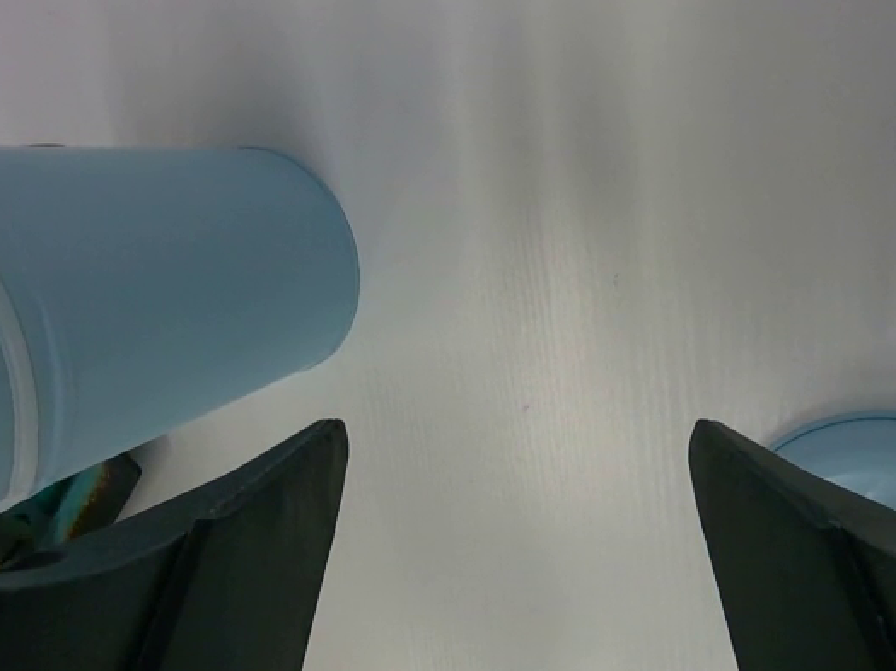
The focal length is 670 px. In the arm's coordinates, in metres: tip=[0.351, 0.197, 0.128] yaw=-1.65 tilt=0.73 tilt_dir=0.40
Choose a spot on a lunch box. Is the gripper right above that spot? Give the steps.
Lunch box: at (159, 308)
Spot straight below the gripper: (636, 332)
Error right in the picture ≈ -0.121 m
Error up in the picture ≈ 0.019 m
Picture right, in the arm's axes = (cos(yaw), sin(yaw)) = (cos(-1.65), sin(-1.65)) = (-0.079, -0.997)
Picture up, in the arm's axes = (-sin(yaw), cos(yaw)) = (0.997, -0.079)
Move = error right × picture right + error up × picture up = -0.121 × (-0.079, -0.997) + 0.019 × (0.997, -0.079) = (0.029, 0.119) m
Target = tip + move = (0.351, 0.197) + (0.029, 0.119) = (0.380, 0.316) m
Distance to move = √(0.029² + 0.119²) = 0.122 m
Lined up (within 0.02 m)? 0.122 ≥ 0.02, so no
